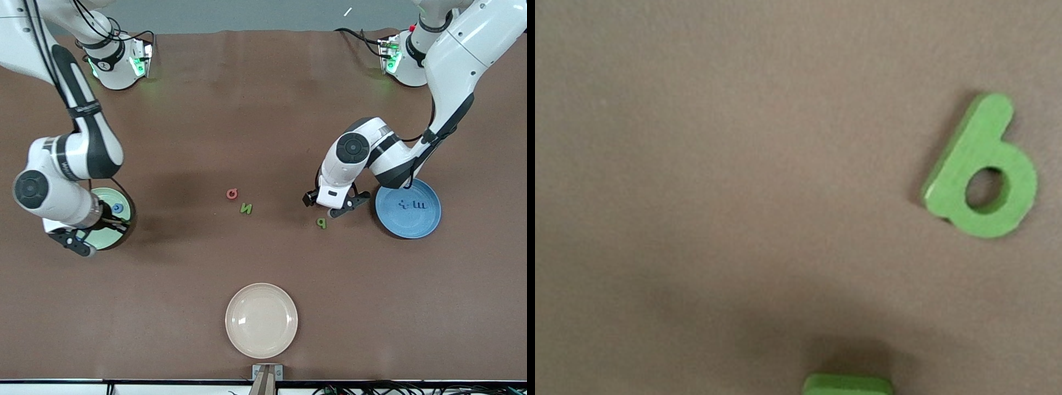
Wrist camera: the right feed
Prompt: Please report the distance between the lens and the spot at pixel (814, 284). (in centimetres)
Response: It's 16.2 centimetres away.

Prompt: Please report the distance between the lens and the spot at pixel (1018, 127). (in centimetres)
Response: It's 15.1 centimetres away.

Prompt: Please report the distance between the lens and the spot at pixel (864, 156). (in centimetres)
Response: It's 15.6 centimetres away.

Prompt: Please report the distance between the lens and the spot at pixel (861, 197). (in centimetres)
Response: It's 15.7 centimetres away.

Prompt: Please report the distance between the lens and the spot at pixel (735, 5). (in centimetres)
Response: It's 15.2 centimetres away.

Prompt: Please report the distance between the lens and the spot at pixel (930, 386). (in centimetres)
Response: It's 16.4 centimetres away.

